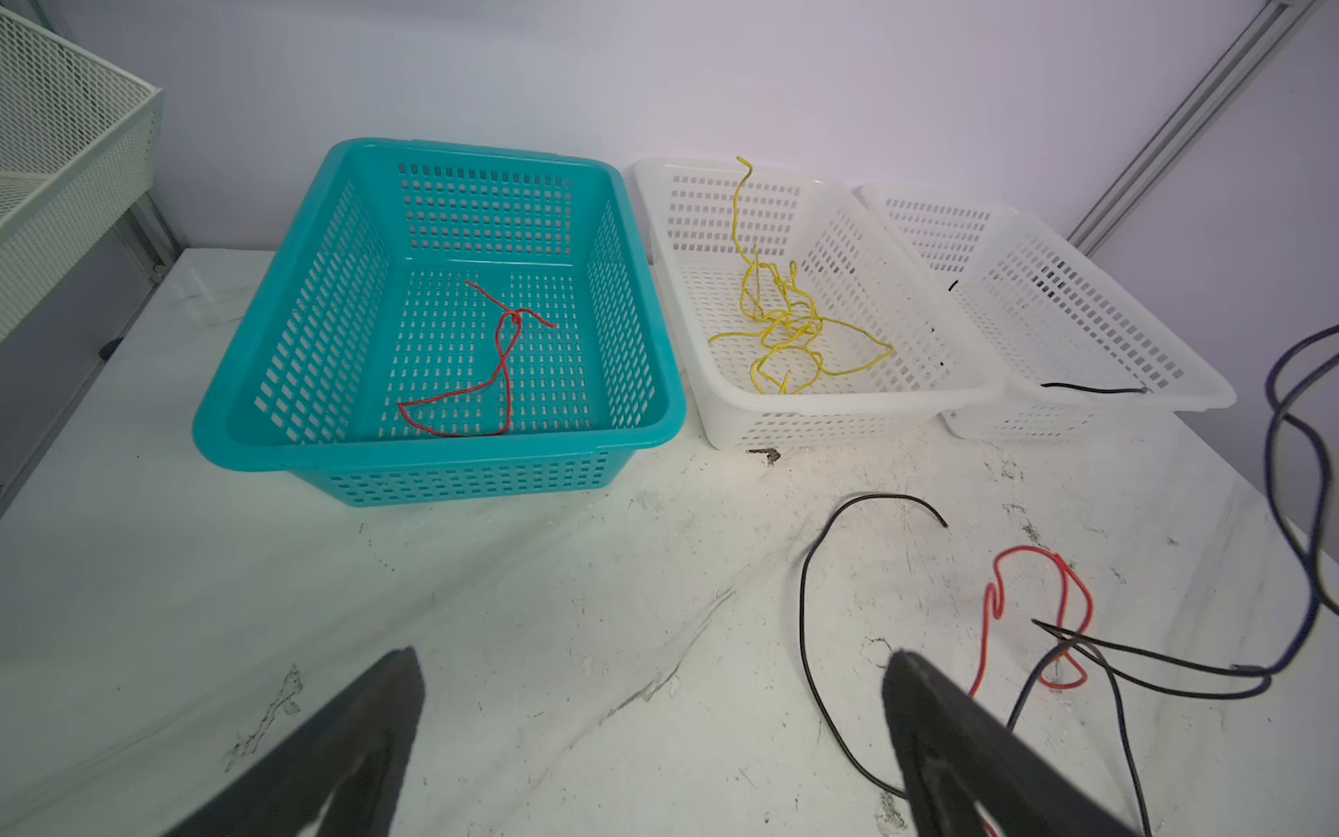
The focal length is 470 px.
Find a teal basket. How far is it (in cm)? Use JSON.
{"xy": [365, 333], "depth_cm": 40.3}
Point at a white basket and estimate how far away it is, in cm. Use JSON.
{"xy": [806, 222], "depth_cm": 59.2}
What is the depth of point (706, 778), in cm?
27.0
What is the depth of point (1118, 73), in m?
0.563
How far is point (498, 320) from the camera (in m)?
0.469
